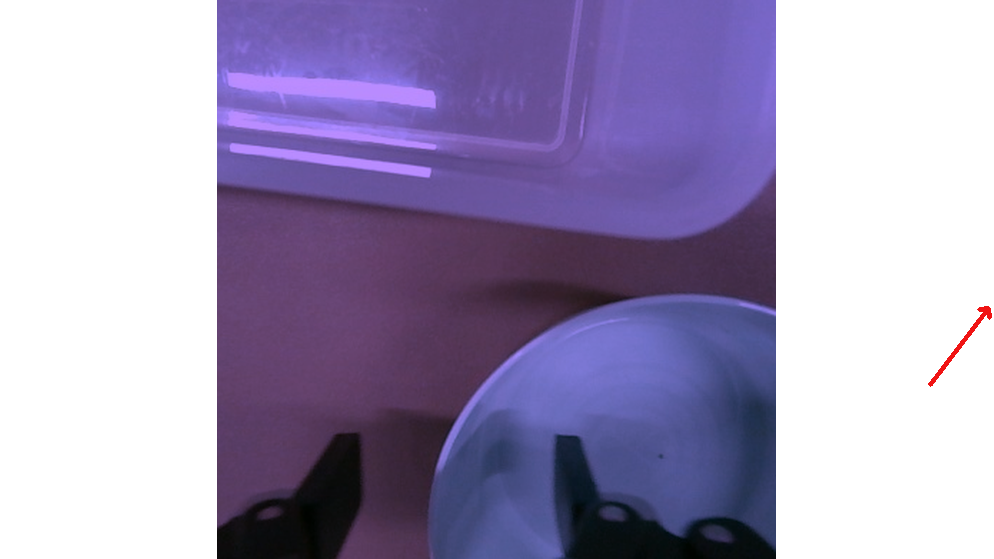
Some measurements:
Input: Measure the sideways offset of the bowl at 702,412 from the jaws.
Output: 0.078 meters right
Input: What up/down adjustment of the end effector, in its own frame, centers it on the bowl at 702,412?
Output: 0.017 meters up
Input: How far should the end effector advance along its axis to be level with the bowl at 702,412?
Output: Approx. 0.013 meters
